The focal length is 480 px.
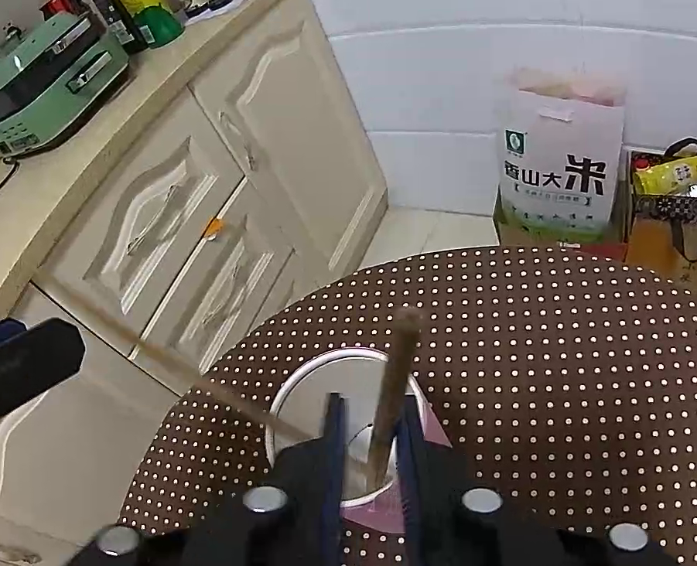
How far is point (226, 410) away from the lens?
0.368m

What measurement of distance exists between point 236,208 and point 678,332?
2.467 ft

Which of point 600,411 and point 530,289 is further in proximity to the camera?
point 530,289

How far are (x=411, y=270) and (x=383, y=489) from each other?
8.94 inches

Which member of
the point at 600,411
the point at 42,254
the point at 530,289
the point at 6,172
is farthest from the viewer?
the point at 6,172

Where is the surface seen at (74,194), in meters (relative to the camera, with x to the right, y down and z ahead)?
(-0.372, -0.121, 0.564)

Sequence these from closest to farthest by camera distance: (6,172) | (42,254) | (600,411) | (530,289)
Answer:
(600,411) < (530,289) < (42,254) < (6,172)

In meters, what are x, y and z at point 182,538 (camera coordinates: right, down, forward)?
(-0.029, 0.043, 0.070)

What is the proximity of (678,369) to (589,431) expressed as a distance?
0.254ft

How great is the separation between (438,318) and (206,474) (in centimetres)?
21.6

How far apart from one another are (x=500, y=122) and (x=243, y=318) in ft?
2.058

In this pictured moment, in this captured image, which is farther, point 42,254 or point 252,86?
point 252,86

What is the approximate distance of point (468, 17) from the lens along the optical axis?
0.814 metres

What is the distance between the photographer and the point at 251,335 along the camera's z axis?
0.406 metres

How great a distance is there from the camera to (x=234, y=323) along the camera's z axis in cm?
90.2

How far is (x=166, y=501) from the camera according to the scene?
334mm

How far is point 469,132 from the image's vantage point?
1.065 meters

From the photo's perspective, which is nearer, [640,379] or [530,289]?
[640,379]

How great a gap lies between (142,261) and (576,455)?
64.9cm

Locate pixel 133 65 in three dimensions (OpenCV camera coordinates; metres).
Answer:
(-0.423, -0.425, 0.796)

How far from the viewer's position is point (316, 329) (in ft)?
1.267

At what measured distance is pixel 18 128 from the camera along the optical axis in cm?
64.5

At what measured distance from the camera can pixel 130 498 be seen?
0.347m
